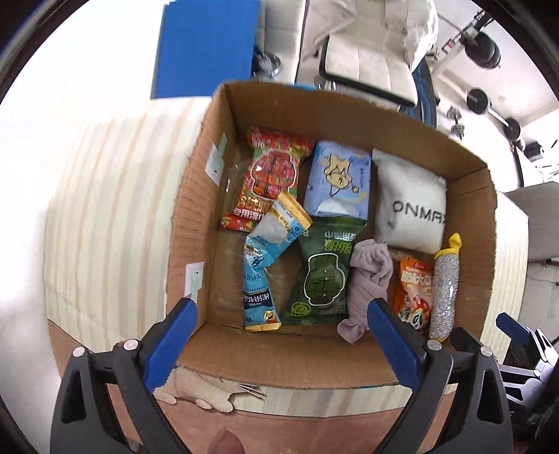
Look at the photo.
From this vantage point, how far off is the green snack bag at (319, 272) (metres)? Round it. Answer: 0.20 m.
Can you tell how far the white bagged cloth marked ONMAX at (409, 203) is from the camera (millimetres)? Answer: 196 mm.
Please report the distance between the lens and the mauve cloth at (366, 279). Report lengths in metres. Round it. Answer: 0.21 m.
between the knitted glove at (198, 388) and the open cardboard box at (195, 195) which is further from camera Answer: The knitted glove.
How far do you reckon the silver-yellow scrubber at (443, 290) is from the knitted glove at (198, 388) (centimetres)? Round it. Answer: 35 cm.
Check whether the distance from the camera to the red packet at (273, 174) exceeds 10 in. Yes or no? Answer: No.
